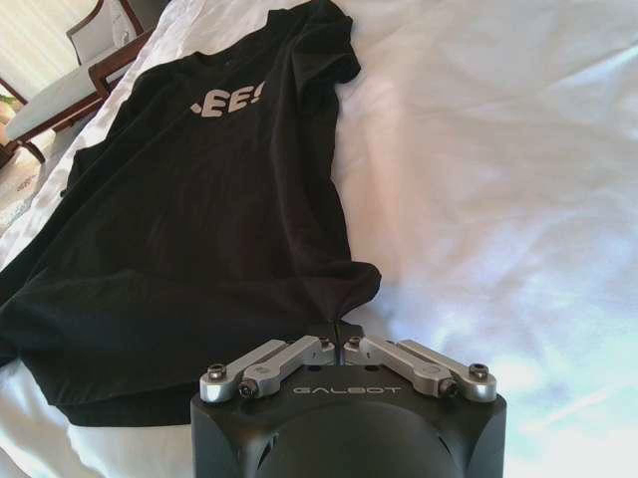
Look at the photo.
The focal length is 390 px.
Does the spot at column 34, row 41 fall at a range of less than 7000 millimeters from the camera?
yep
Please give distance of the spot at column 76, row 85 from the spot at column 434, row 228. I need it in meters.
around 3.704 meters
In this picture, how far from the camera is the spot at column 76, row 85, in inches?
around 123.1 inches
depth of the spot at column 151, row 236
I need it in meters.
around 0.397 meters
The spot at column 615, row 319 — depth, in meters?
around 0.203 meters
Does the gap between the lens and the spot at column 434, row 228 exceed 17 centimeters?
yep
